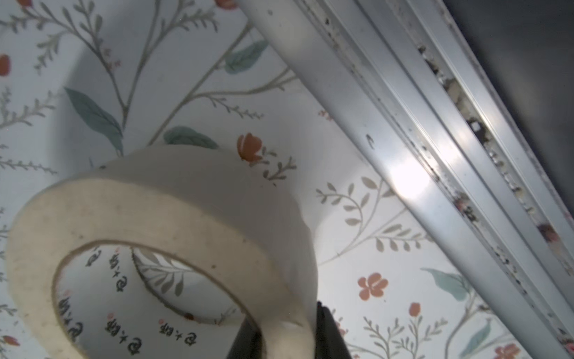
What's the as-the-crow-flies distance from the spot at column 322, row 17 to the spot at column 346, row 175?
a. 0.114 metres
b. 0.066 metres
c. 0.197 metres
b. 0.066 metres
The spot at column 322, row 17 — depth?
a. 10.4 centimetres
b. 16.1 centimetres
a. 10.4 centimetres
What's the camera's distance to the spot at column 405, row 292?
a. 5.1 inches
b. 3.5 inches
a. 5.1 inches
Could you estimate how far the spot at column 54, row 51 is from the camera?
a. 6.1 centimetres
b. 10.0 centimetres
b. 10.0 centimetres
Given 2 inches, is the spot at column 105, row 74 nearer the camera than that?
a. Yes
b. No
b. No
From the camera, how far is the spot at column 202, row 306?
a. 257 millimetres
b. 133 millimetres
b. 133 millimetres
